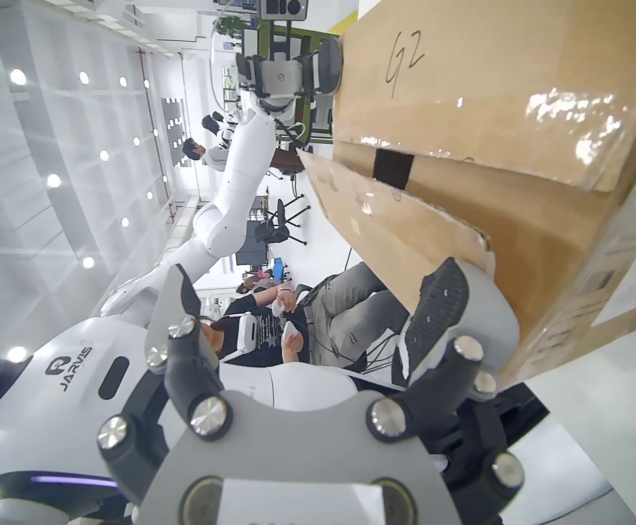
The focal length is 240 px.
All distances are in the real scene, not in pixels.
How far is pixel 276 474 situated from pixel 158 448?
0.135 feet

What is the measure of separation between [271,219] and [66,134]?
399.2cm

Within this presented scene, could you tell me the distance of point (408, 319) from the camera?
906 mm

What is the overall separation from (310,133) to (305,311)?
129.4 cm

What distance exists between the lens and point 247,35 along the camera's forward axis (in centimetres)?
147.6

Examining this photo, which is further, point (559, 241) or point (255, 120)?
point (255, 120)

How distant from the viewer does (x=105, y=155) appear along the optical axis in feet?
15.205

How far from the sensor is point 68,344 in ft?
1.155

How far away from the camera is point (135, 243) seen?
536.8 cm

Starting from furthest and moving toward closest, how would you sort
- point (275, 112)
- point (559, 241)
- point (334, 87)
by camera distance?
point (275, 112), point (334, 87), point (559, 241)

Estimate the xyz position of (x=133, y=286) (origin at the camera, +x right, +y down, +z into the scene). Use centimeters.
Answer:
(-41.5, 7.6, 54.3)

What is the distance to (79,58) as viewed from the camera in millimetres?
3891

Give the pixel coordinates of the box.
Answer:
[497,149]

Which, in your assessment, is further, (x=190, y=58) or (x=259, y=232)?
(x=190, y=58)

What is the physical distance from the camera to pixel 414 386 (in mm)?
67

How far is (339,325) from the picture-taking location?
3.260 feet

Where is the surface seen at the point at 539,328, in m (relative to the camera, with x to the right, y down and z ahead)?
(0.106, 0.035, 0.103)

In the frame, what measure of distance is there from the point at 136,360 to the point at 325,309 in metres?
0.797
